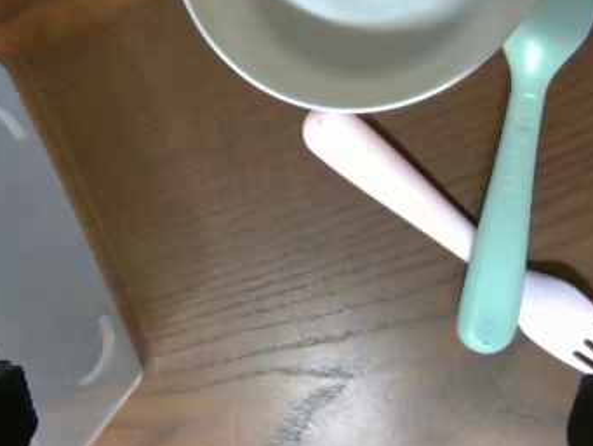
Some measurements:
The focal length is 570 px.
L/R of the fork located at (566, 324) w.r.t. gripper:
Right
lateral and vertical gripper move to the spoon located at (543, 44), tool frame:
Right 8.8 centimetres / up 4.1 centimetres
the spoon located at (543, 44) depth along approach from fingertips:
13.5 centimetres
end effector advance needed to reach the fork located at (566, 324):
10.7 centimetres
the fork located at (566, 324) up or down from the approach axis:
Down
